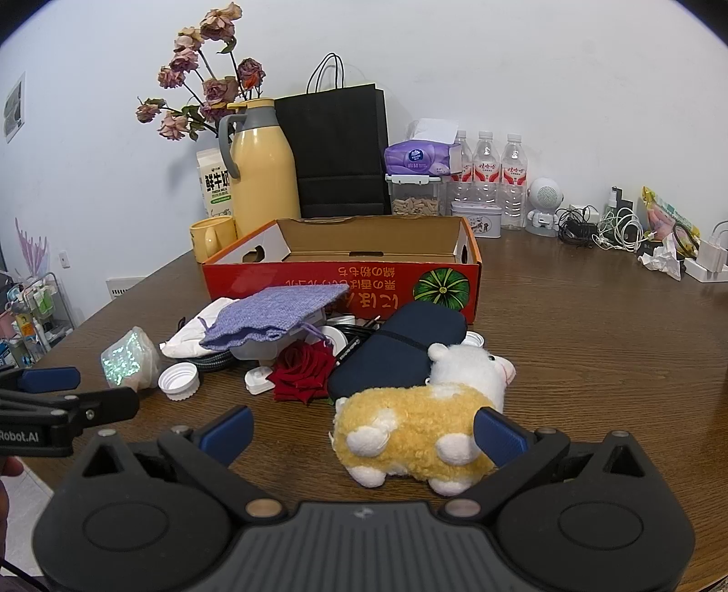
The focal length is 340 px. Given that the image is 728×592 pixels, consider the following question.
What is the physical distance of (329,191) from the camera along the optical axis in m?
0.699

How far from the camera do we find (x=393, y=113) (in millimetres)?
672

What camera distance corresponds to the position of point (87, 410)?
4.86 inches

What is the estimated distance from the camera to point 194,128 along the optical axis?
61.3cm

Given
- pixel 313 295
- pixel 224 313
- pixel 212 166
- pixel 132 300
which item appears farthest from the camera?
pixel 212 166

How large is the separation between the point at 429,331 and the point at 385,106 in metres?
0.642

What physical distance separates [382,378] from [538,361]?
0.530 feet

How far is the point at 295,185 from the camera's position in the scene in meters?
0.634

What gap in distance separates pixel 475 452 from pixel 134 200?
1280mm

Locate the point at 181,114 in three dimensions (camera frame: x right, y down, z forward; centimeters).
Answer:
(-41.8, -48.8, 57.0)

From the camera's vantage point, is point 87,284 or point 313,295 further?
point 87,284

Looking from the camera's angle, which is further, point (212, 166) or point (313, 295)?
point (212, 166)

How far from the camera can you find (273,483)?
0.203 m

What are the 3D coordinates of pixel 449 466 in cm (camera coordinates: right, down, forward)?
(4.5, 7.3, 16.7)

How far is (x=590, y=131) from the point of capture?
56.9cm

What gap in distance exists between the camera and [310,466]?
215 millimetres

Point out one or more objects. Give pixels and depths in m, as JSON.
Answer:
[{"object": "table", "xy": [592, 341], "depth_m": 0.315}]

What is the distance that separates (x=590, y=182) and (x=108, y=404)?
0.934 m
